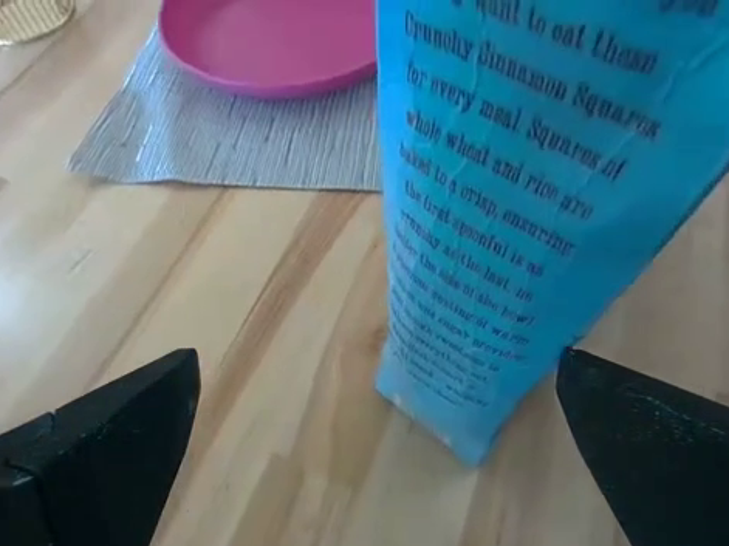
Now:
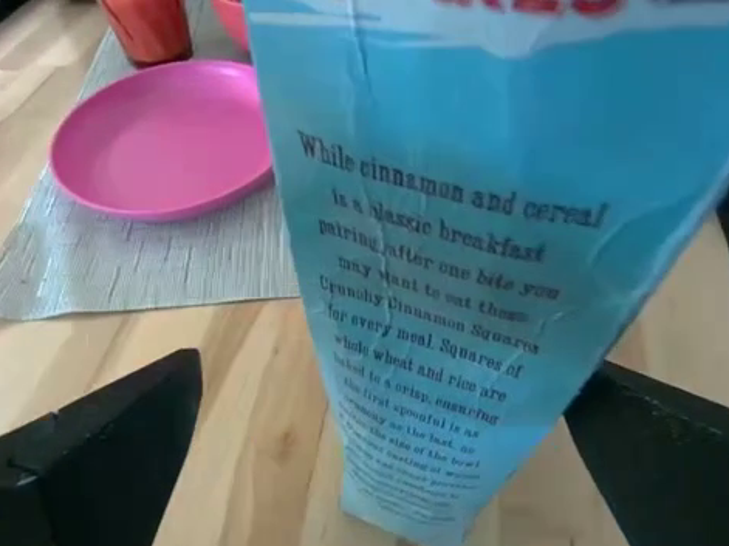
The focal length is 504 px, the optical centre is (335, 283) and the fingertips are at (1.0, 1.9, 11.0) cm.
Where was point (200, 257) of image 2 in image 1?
[303, 141]
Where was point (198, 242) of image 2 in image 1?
[302, 126]
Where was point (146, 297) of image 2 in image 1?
[245, 174]
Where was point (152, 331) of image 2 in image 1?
[246, 210]
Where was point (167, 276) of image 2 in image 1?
[268, 156]
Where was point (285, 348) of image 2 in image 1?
[382, 243]
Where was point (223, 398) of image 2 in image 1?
[316, 281]
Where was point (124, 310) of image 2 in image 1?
[222, 184]
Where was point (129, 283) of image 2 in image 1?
[228, 159]
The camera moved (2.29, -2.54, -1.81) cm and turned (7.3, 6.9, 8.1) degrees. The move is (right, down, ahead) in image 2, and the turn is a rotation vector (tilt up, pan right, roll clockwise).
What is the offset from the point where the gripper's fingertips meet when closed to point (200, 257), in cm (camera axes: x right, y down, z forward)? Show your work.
Match in image 1: (303, 141)
Lens distortion: small
Without the rotation = (303, 141) rotated by (-7.3, -6.9, -8.1) degrees = (228, 216)
Disparity in y = 216 − 257 = -41 px
Pixels from centre = 216 − 283 = -67 px
Depth = (focal length × move down − pixels from centre × move ahead) / disparity = (504 × (-2.54) − (-67) × (-1.81)) / (-41) = (-1280.16 − 121.27) / (-41) = -1401.43 / (-41) = 34.2 cm
Right of the camera = (x − centre x) × depth / focal length = (200 − 335) × 34.2 / 504 = -9.2 cm
Down from the camera = (y − centre y) × depth / focal length = (257 − 283) × 34.2 / 504 = -1.8 cm
From the fingertips = (right, down, depth) − fingertips = (-9.2, -1.8, 34.2) − (1.0, 1.9, 11.0) = (-10.2, -3.7, 23.2) cm
Is that point where the fingertips would close? no
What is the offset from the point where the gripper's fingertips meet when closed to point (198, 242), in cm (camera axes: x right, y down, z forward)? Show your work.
Match in image 1: (302, 126)
Lens distortion: small
Without the rotation = (302, 126) rotated by (-7.3, -6.9, -8.1) degrees = (225, 202)
Disparity in y = 202 − 242 = -40 px
Pixels from centre = 202 − 283 = -81 px
Depth = (focal length × move down − pixels from centre × move ahead) / disparity = (504 × (-2.54) − (-81) × (-1.81)) / (-40) = (-1280.16 − 146.61) / (-40) = -1426.77 / (-40) = 35.7 cm
Right of the camera = (x − centre x) × depth / focal length = (198 − 335) × 35.7 / 504 = -9.7 cm
Down from the camera = (y − centre y) × depth / focal length = (242 − 283) × 35.7 / 504 = -2.9 cm
From the fingertips = (right, down, depth) − fingertips = (-9.7, -2.9, 35.7) − (1.0, 1.9, 11.0) = (-10.7, -4.8, 24.7) cm
Is that point where the fingertips would close? no
